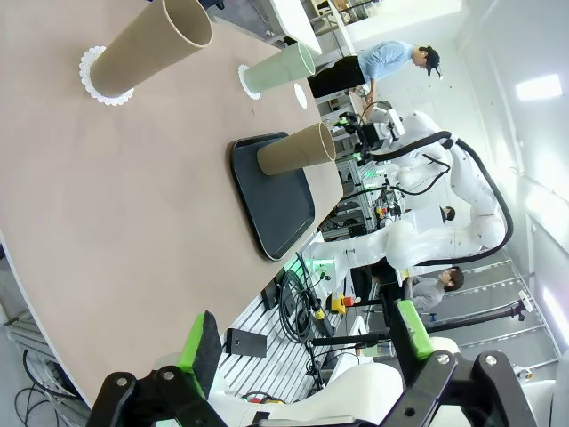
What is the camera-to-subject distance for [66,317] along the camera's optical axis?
0.27 m

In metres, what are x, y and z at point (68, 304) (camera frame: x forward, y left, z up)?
(0.271, 0.228, -0.093)

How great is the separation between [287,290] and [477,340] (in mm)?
3699

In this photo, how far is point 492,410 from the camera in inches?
2.77

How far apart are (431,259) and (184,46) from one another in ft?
3.27

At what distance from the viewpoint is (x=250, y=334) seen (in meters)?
0.76

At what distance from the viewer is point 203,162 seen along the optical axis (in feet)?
1.75

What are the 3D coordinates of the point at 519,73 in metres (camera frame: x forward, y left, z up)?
(2.459, -2.416, 1.478)

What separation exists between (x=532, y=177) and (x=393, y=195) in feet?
6.34

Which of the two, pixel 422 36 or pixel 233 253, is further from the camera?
pixel 422 36

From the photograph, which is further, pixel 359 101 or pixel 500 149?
pixel 500 149

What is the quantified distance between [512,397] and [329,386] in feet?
1.46

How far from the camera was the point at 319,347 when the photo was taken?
3.669 feet

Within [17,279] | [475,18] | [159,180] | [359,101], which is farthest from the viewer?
[475,18]

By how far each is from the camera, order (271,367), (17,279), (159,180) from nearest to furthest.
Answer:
(17,279) → (159,180) → (271,367)

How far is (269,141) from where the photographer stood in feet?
2.55

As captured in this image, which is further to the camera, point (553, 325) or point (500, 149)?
point (500, 149)

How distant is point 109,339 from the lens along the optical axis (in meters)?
0.31

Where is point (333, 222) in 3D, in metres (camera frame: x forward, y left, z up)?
(2.947, -0.435, -0.065)

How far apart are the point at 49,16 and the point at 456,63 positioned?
532.9 cm

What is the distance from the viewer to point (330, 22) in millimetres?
3431

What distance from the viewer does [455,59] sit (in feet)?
13.54

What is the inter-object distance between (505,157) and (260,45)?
4.30m
